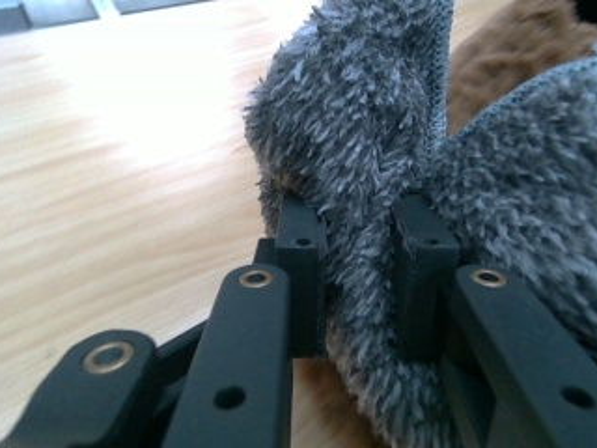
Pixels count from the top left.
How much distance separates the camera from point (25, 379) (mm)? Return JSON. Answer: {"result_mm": 192}
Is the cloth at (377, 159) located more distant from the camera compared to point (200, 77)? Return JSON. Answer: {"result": false}
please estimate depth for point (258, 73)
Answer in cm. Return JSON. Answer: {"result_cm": 35.5}
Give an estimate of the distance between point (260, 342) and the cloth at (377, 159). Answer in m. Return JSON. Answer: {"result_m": 0.058}
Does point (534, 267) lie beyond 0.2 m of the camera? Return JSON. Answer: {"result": false}
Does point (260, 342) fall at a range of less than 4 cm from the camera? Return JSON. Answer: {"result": false}
